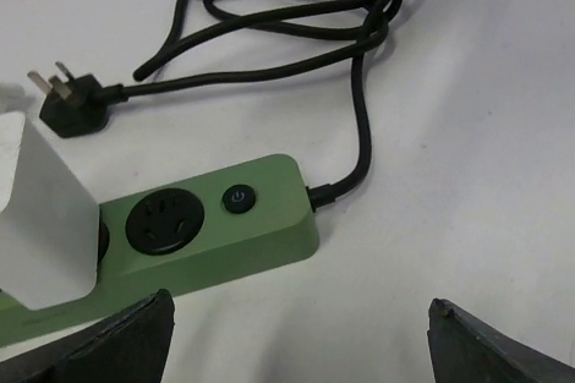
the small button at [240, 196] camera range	22.0 cm
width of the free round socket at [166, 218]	3.6 cm
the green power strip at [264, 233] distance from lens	21.1 cm
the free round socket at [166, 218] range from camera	21.7 cm
